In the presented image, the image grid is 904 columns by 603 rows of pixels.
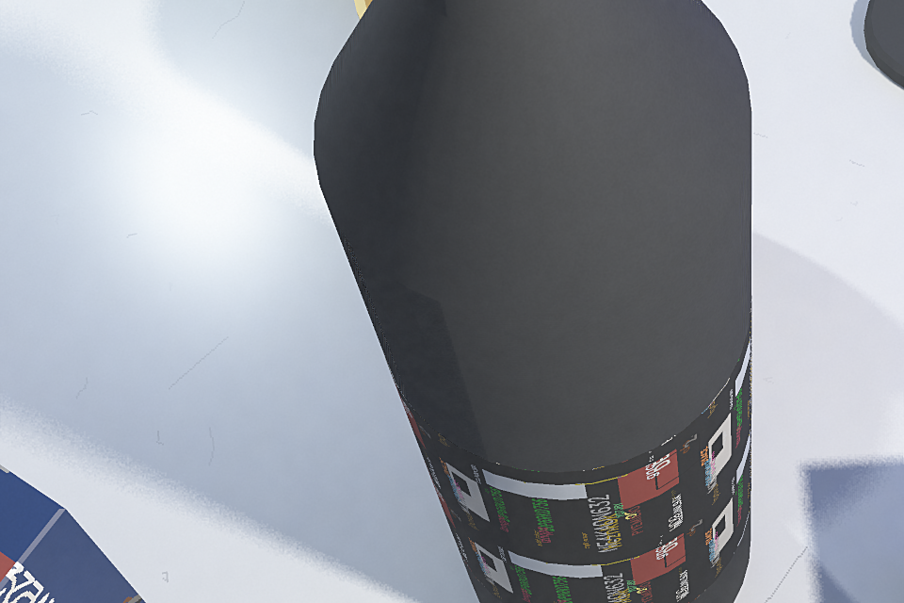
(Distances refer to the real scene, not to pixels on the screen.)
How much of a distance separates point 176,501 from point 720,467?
211mm

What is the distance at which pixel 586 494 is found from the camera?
0.43 m

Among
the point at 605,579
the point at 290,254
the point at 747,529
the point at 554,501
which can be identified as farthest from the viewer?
the point at 290,254

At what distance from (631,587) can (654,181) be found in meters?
0.18

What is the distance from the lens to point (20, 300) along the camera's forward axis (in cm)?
64.9

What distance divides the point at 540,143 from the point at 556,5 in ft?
0.09

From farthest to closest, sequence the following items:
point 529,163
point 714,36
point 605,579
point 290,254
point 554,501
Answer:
point 290,254 > point 605,579 > point 554,501 > point 714,36 > point 529,163

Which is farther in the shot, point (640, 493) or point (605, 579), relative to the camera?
point (605, 579)

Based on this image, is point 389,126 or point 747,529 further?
point 747,529

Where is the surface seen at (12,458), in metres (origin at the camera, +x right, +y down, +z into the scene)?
(-0.145, 0.052, 0.621)

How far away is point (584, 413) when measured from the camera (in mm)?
396

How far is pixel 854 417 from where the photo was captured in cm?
58.6

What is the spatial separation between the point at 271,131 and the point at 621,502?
0.27 m

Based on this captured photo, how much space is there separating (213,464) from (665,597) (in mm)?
170

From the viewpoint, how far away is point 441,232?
351 millimetres

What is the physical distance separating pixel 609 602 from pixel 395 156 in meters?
0.19

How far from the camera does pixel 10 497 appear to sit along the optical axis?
0.39 metres

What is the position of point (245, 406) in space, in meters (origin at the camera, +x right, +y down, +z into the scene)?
(-0.068, 0.034, 0.618)

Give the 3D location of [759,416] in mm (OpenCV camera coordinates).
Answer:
(97, 36, 591)

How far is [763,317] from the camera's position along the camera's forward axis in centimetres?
60.7

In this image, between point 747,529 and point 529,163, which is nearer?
point 529,163

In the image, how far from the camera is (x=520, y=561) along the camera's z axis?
484mm

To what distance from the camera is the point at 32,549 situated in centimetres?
38.4
